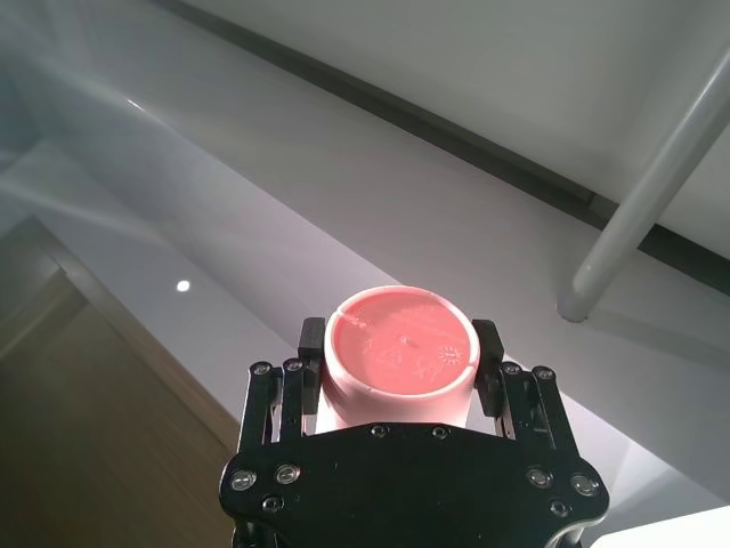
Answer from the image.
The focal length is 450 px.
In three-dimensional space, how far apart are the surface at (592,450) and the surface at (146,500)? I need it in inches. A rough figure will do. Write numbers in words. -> Forty-one inches.
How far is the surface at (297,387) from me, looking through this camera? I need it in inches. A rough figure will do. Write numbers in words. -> Six inches.
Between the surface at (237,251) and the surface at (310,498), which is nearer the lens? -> The surface at (310,498).
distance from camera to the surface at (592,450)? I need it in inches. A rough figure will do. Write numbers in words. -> Twenty-five inches.
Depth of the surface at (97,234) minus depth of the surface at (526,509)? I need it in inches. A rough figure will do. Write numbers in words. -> Fifty-seven inches.
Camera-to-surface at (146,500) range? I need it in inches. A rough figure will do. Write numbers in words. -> Forty-three inches.
